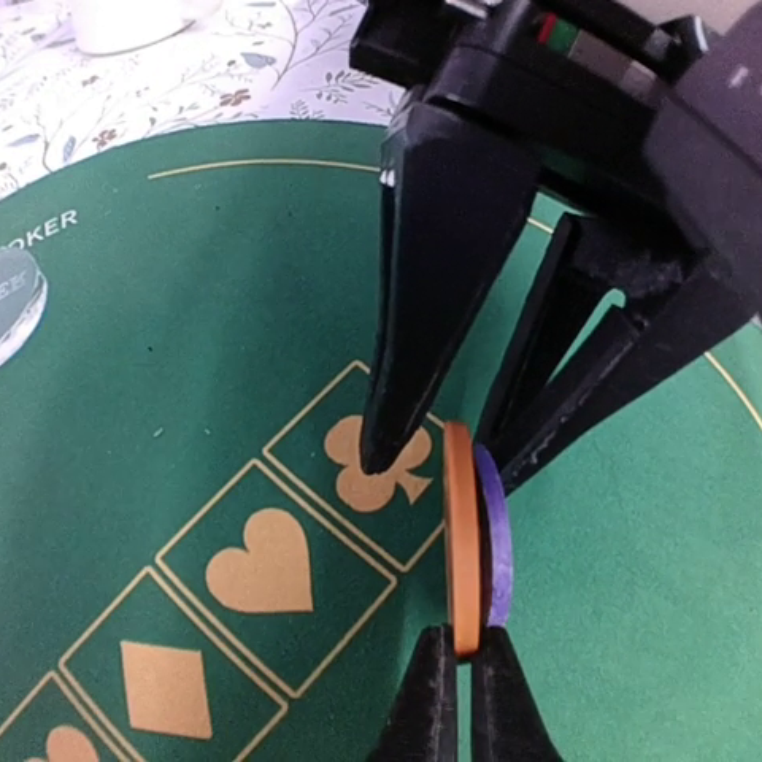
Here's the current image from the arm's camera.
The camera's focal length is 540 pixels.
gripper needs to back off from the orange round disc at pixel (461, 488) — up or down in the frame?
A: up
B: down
B
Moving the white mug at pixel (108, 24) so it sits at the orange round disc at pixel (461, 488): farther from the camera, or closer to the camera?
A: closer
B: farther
A
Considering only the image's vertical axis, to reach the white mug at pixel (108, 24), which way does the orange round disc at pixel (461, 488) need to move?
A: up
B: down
A
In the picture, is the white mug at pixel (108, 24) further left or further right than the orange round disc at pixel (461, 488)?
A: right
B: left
B
